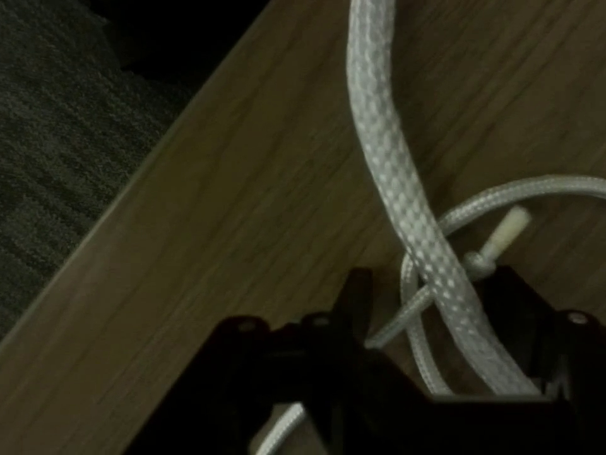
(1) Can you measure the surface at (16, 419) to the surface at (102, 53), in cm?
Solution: 79.3
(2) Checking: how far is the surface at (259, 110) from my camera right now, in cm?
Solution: 16.0
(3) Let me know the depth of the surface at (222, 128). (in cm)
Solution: 16.1
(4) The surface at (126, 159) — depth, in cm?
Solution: 87.3
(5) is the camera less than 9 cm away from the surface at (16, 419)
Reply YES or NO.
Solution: NO
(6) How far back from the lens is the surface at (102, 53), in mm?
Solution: 841
